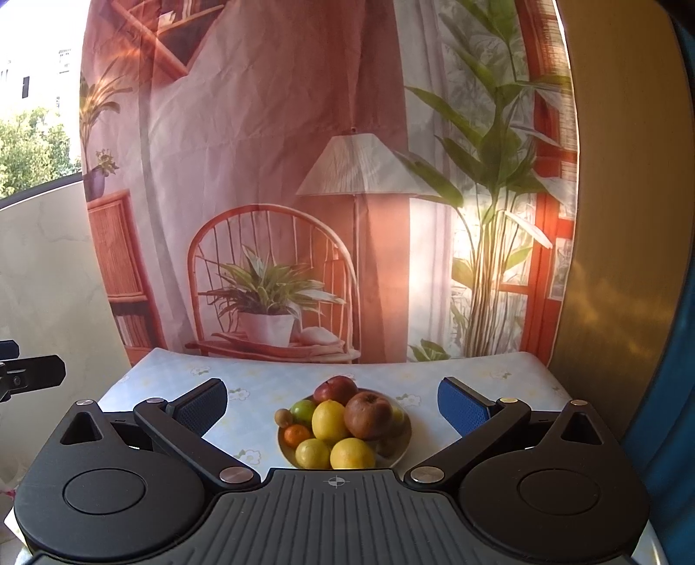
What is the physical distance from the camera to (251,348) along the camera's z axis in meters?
0.785

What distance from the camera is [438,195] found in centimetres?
58.9

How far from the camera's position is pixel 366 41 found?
0.470m

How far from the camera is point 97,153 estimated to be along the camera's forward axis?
2.017 feet

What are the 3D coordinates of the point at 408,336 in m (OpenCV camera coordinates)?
(0.171, 0.074, 0.730)

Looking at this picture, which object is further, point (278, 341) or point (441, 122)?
point (278, 341)

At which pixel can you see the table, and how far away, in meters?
[500, 370], 0.572 meters

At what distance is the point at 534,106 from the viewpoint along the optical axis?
18.54 inches

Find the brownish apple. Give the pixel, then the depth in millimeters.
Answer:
[368, 415], 385 millimeters

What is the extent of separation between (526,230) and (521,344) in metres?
0.274

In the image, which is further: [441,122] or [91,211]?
[91,211]

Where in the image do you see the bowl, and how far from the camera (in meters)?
(402, 439), 0.424 meters

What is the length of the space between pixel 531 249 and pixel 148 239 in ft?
2.915

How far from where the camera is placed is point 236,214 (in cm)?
65.0

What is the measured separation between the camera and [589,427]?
63 millimetres

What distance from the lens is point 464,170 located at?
1.842 feet

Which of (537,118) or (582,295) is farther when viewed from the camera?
(582,295)

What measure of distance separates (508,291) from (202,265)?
0.700m

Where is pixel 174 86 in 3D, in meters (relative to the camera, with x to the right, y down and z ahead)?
(-0.356, -0.485, 0.540)

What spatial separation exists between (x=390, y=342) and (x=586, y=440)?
68.6cm
